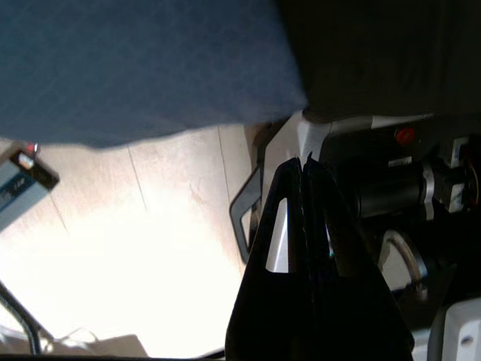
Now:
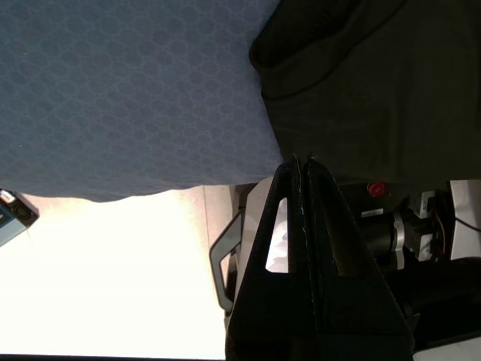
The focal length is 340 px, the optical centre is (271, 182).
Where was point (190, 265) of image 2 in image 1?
[212, 224]
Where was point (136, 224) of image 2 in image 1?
[155, 185]
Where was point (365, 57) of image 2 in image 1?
out of view
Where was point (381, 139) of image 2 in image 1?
[424, 50]
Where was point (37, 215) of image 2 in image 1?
[57, 179]
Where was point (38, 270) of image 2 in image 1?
[65, 233]
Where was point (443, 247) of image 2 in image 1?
[476, 196]
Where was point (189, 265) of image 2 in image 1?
[211, 224]
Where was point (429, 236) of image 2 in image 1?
[461, 186]
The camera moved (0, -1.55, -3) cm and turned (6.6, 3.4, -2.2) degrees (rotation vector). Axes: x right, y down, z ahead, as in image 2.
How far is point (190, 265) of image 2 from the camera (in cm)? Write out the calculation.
In image 1: (212, 224)
Lens distortion: small
Without the rotation = (212, 224) rotated by (-6.6, -3.4, 2.2) degrees = (187, 263)
Parallax in x = 187 - 190 = -3 px, too small to triangulate
Depth by eye ≈ 85.8 cm
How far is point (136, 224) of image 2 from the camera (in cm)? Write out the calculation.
In image 1: (155, 185)
Lens distortion: small
Without the rotation = (155, 185) rotated by (-6.6, -3.4, 2.2) degrees = (130, 220)
Parallax in x = 130 - 136 = -6 px, too small to triangulate
Depth by eye ≈ 78.4 cm
